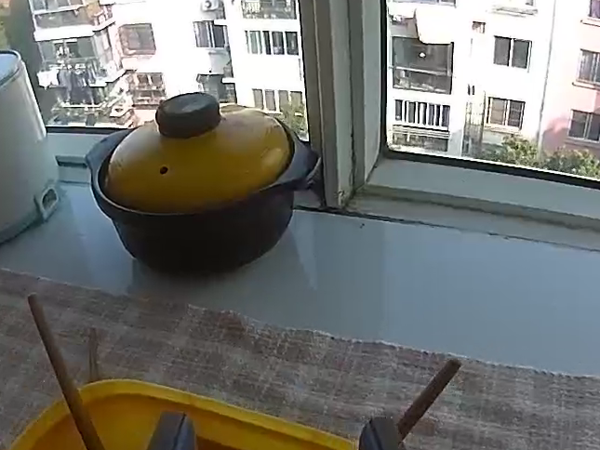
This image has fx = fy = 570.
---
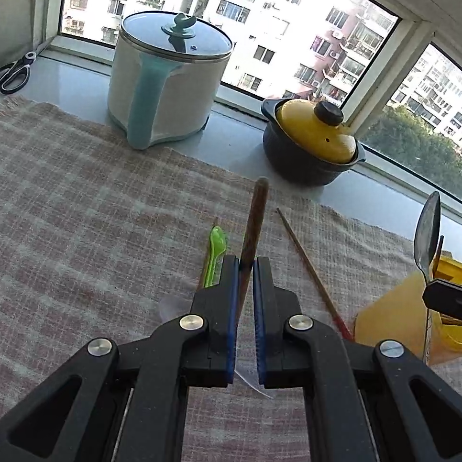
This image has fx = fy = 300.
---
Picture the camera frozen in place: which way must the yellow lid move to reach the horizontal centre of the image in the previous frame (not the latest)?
right
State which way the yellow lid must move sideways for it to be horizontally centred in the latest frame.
left
